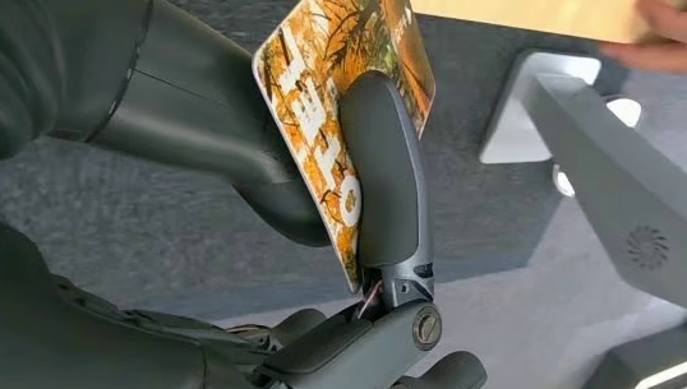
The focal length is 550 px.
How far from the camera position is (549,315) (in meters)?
2.325

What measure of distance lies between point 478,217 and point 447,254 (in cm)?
16.0

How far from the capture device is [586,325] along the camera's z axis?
257.3 centimetres

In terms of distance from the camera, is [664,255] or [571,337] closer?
[664,255]

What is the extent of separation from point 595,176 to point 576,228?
844 mm

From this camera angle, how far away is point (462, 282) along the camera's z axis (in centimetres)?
187.1

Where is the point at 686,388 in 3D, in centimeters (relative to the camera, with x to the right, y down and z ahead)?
(182.8, 103.7, 281.3)

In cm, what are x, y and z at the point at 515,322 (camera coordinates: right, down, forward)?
(70.6, 52.3, 221.9)

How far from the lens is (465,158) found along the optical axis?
147.7cm

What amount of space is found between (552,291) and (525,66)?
1.198m

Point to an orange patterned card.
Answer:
(335,55)

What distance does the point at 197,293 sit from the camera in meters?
1.404

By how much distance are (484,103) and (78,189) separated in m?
0.938

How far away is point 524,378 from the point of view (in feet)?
8.593

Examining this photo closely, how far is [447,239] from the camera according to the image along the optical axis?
1.681 m

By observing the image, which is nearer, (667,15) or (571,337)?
(667,15)

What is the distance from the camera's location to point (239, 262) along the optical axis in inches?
55.17

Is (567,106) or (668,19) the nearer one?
(668,19)
